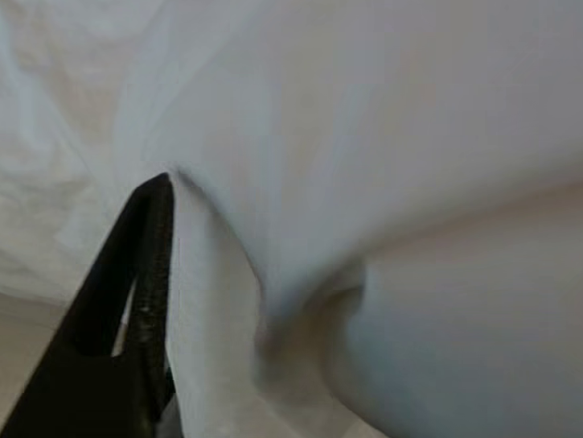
The point at (x=26, y=323) is at a depth of 45.4 in.
The estimated depth of the point at (x=79, y=81) from the camera is 11.5 in.
Along the camera's viewing axis, the point at (x=26, y=225) is 14.2 in out.
Seen from the camera, the point at (x=104, y=74) lies at a depth of 11.2 in.
A string stretched from the point at (x=26, y=225) to the point at (x=79, y=81) would measure 5.1 in.
Ranking the point at (x=70, y=9) and the point at (x=20, y=262) by depth, the farther comes out as the point at (x=20, y=262).
The range from the camera to the point at (x=41, y=216) is 13.8 in.
